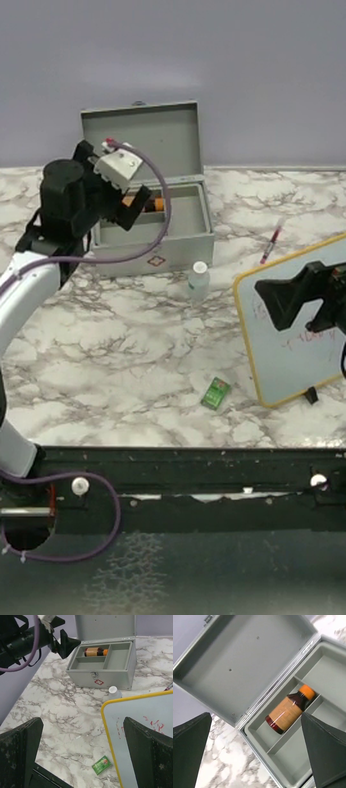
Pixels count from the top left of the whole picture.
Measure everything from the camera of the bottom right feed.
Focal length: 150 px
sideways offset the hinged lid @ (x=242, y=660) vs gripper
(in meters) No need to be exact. Close to 0.04 meters to the left.
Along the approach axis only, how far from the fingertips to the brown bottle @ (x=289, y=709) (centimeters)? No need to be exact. That'd be 7 centimeters.
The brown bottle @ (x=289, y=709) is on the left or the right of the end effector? Confirmed: right.
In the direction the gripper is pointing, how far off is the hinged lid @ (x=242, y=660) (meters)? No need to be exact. 0.18 meters in the pointing direction.
